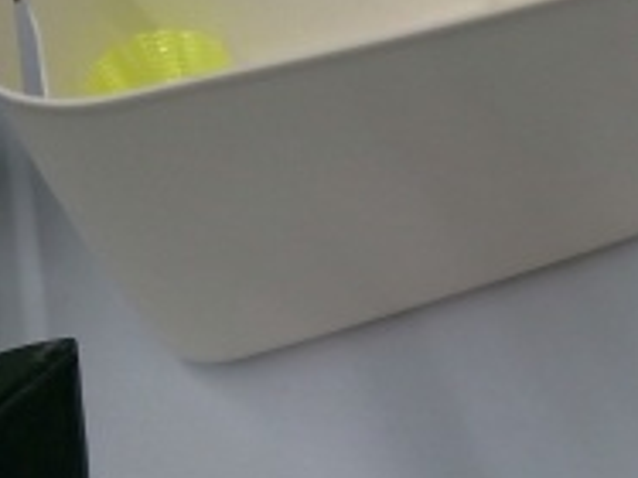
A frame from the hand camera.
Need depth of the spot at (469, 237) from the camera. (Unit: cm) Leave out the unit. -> 26.4
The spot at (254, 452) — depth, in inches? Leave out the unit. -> 10.8
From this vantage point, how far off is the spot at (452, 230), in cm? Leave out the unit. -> 25.6
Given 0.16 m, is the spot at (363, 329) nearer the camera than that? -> No.
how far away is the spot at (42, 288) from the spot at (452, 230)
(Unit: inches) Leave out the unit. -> 7.2
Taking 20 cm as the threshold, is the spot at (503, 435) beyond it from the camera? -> Yes.
